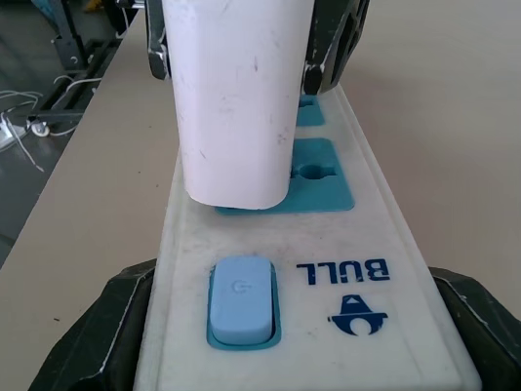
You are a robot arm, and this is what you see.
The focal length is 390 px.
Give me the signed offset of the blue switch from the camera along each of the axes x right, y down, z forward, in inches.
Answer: (-0.1, 0.4, 2.7)
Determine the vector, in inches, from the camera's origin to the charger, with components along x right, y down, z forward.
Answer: (-0.1, -0.9, 2.6)
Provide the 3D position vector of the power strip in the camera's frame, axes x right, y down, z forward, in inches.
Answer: (0.6, 0.7, 2.7)
